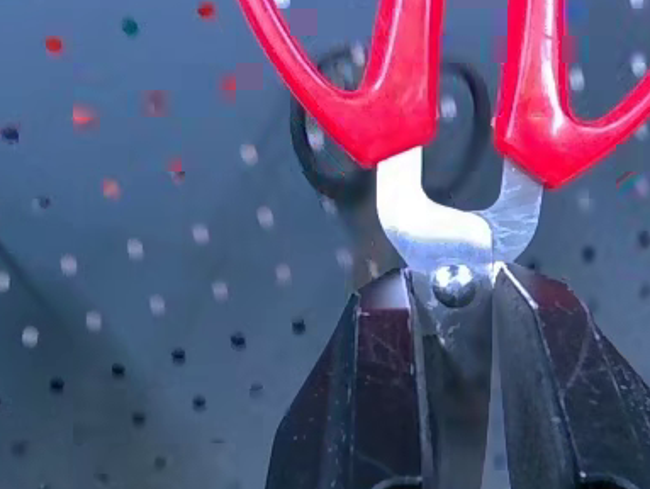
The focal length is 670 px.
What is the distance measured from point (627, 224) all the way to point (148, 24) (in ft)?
0.630

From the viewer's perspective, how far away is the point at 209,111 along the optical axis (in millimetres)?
236

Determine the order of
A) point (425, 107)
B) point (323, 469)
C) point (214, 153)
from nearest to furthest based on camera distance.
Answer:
point (323, 469) → point (425, 107) → point (214, 153)

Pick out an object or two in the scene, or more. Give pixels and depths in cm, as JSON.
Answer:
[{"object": "small black-handled scissors", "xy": [338, 124], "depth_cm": 9.6}]

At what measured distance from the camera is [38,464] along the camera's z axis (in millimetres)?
288

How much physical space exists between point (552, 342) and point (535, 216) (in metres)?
0.027

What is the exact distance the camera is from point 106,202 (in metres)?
0.246

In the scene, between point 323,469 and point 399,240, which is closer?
point 323,469

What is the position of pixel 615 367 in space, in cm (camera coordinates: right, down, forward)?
(3.2, 1.4, 7.2)

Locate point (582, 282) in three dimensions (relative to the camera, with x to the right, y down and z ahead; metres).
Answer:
(0.106, 0.016, 0.267)

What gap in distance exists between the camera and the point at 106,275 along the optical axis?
0.257 m

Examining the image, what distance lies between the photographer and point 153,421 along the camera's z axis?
283 millimetres

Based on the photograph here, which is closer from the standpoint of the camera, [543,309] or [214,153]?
[543,309]

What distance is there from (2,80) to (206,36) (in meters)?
0.068

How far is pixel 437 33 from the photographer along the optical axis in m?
0.091

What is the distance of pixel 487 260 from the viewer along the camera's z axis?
0.099 m

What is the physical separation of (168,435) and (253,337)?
2.32 inches

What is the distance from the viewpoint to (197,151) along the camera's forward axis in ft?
0.790
